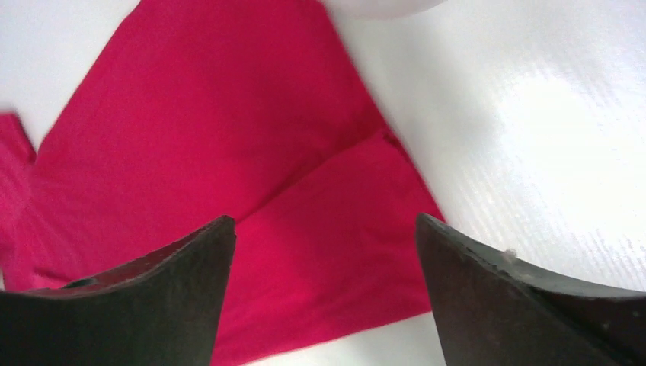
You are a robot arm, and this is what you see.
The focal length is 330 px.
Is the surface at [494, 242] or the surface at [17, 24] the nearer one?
the surface at [494, 242]

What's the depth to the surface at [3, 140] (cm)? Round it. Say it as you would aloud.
forty centimetres

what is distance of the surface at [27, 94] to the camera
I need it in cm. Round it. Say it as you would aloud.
thirty-six centimetres

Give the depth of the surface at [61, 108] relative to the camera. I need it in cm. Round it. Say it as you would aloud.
thirty-four centimetres

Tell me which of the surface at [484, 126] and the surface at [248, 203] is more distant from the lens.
the surface at [248, 203]

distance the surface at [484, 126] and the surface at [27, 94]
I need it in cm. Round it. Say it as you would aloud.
forty-six centimetres

